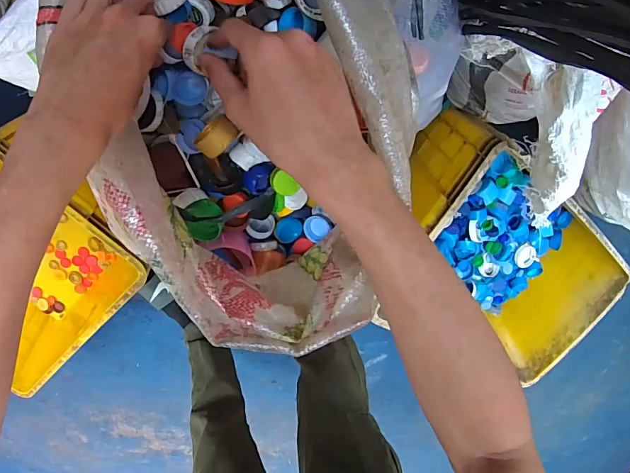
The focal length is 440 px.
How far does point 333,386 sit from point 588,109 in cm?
51.5

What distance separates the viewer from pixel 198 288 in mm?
338

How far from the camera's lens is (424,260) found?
0.934 feet

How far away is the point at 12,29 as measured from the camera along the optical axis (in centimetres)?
31.0

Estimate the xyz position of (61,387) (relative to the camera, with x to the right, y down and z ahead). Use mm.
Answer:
(-922, 563, 1343)

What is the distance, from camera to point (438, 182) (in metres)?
0.80

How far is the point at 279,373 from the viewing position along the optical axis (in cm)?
135.4

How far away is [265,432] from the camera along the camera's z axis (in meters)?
1.59

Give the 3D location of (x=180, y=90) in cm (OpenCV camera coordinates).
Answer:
(-11.9, -13.7, 37.2)

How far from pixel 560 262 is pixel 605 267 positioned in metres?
0.16

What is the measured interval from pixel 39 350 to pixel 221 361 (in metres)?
0.57

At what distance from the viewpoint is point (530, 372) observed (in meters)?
1.06

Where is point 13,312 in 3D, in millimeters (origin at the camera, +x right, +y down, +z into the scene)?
(-171, 43, 203)

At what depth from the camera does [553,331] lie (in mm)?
1039

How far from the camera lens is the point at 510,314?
121.9 cm

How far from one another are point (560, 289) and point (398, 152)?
40.19 inches
